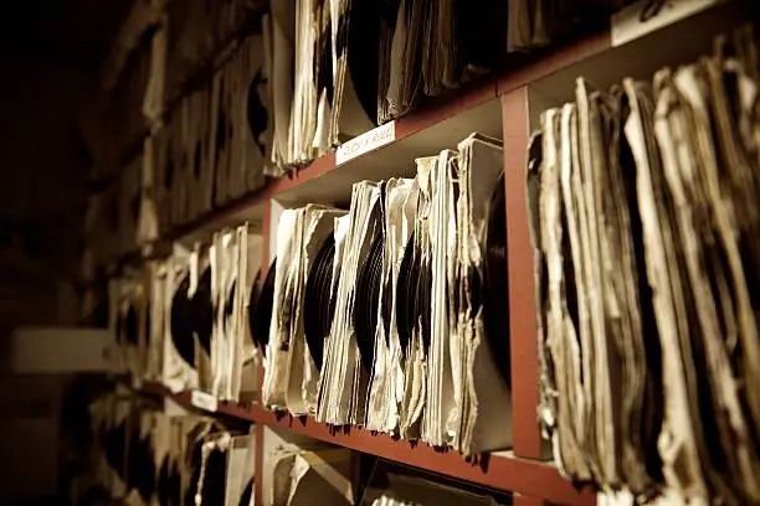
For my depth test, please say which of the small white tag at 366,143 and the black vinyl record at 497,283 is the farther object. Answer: The small white tag
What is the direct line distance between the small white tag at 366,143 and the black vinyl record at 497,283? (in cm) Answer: 17.8 centimeters
